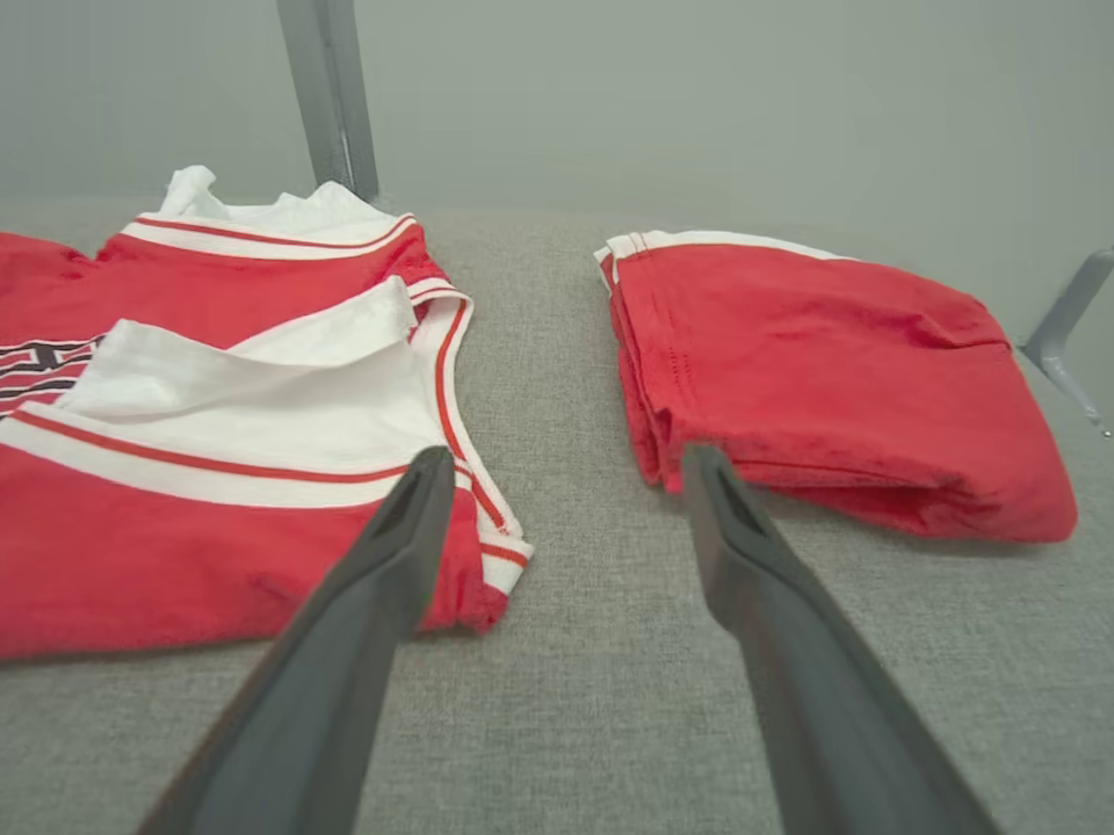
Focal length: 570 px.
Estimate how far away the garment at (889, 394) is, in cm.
21.3
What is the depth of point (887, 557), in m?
0.198
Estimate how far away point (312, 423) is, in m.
0.198
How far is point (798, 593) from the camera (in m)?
0.076
